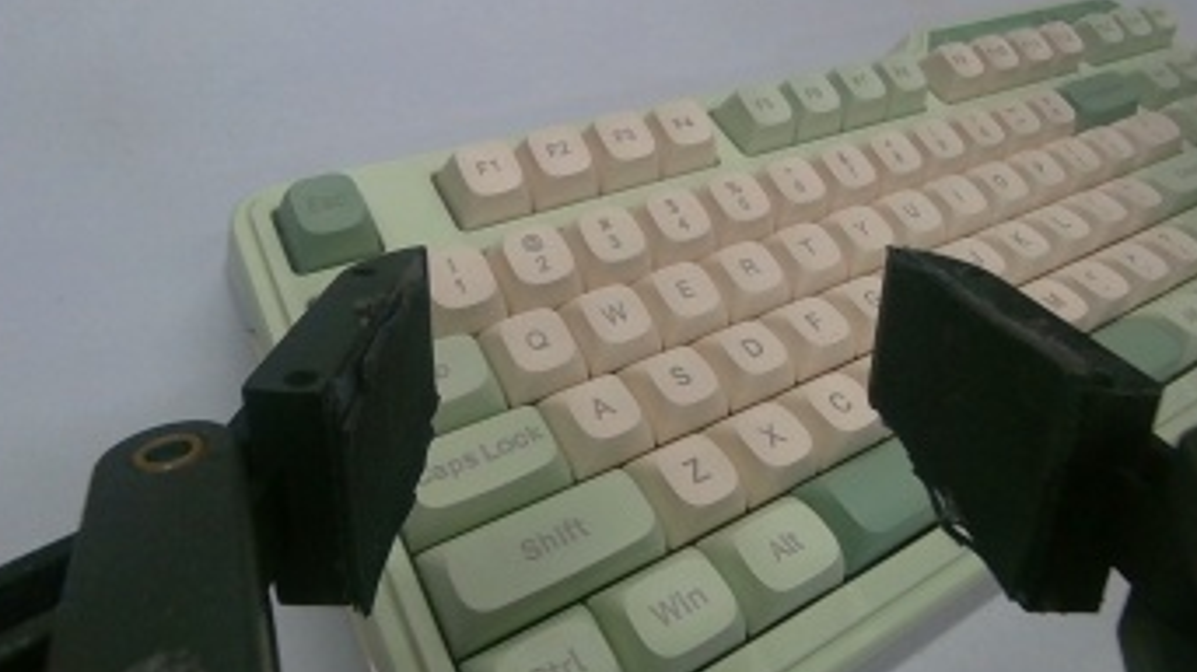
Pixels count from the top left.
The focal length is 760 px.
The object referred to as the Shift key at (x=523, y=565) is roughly four centimetres long.
